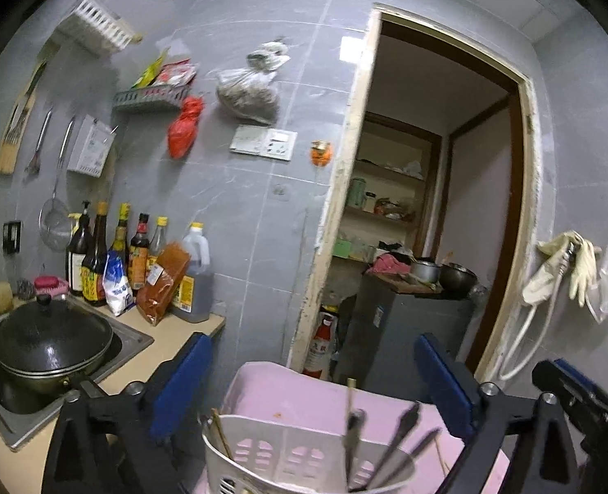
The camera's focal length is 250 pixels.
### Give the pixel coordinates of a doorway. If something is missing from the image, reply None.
423,218

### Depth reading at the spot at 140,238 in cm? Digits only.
62.4

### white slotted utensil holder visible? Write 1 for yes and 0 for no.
1

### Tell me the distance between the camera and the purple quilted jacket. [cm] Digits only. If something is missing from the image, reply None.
None

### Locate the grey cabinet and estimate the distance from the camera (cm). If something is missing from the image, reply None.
403,332, 102.7 cm

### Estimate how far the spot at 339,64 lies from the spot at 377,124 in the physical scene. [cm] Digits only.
136.3

